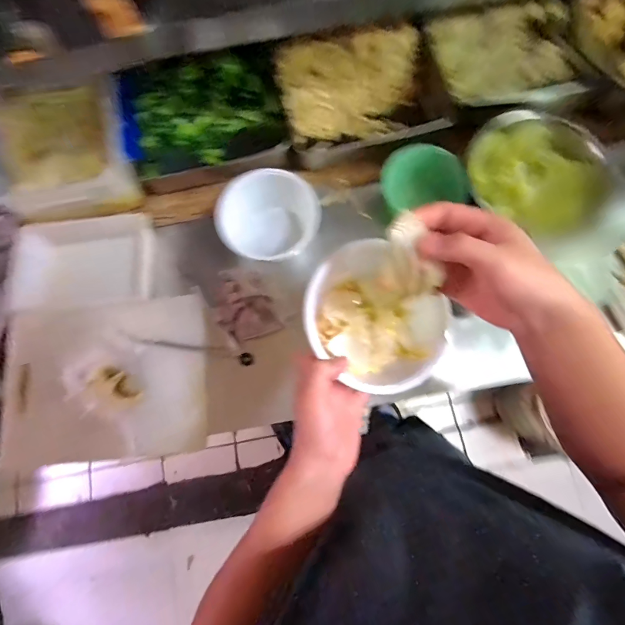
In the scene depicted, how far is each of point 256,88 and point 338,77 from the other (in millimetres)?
160

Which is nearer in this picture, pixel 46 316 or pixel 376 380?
pixel 376 380

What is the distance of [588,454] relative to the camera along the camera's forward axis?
0.337 m

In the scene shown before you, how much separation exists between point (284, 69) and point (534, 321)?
0.649 metres

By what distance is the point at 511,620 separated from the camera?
27.3 cm

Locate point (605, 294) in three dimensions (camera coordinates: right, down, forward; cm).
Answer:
(51.9, -3.2, 61.6)

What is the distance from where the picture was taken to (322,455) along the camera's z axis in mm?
332

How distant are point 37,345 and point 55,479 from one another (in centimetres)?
127.7

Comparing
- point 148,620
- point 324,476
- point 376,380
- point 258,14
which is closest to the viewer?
point 324,476

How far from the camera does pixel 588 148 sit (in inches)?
24.17

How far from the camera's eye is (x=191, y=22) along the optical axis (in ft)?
2.055

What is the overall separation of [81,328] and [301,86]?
65.4 centimetres

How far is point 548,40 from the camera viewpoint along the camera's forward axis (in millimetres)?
658

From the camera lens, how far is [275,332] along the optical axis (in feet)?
2.065

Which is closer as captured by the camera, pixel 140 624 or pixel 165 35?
pixel 165 35

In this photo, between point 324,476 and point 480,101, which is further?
point 480,101

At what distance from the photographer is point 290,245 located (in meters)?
0.636

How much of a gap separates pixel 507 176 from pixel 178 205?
0.621 metres

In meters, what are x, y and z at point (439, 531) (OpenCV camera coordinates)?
(0.121, 0.210, 0.334)

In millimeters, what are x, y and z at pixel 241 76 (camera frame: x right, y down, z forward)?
(-139, -460, 678)

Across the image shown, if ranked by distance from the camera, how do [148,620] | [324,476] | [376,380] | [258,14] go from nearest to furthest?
1. [324,476]
2. [376,380]
3. [258,14]
4. [148,620]

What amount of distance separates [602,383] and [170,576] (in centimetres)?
156.8

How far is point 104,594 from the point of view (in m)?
1.310
